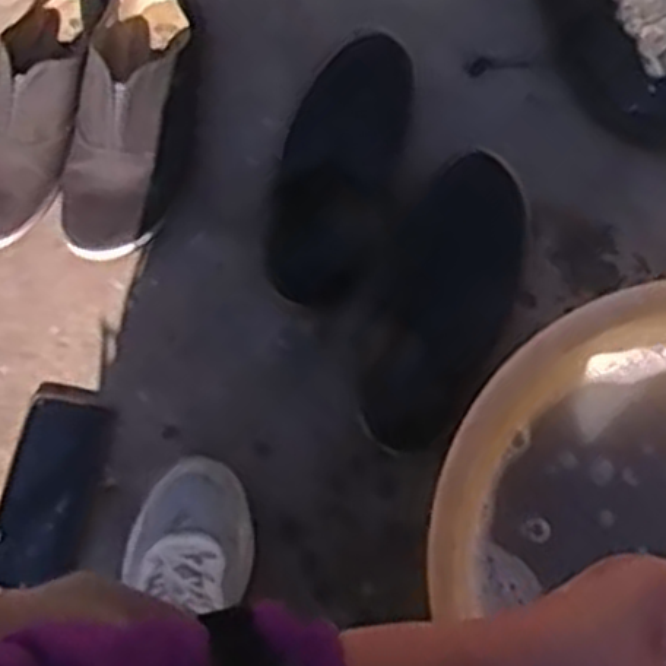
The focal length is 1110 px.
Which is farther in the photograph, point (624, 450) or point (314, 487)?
point (314, 487)

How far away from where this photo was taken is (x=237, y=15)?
105.7 cm

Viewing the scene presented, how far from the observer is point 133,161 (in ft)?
3.17

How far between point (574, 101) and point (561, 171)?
7.6 centimetres

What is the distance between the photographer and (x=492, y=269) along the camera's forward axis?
0.96 meters

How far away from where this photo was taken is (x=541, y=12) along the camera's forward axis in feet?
3.33

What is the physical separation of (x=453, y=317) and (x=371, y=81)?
226mm

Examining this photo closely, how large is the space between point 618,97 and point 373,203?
9.37 inches

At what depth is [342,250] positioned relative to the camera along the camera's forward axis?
956 mm

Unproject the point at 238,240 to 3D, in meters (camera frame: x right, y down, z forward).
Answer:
(-0.083, -0.082, 0.980)

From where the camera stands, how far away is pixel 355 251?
957 mm

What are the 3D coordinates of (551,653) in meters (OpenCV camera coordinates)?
(0.080, 0.117, 0.406)

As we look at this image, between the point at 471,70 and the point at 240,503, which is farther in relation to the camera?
the point at 471,70

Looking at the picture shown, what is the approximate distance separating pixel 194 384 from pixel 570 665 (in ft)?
1.92

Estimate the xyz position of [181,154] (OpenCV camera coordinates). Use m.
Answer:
(-0.136, -0.161, 0.993)

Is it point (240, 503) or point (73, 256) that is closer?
point (240, 503)

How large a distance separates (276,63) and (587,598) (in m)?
0.72

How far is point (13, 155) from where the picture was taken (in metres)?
0.99

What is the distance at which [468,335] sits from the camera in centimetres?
94.8

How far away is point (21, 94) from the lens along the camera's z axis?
0.98 meters

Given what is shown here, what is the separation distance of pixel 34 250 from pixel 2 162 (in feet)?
0.27
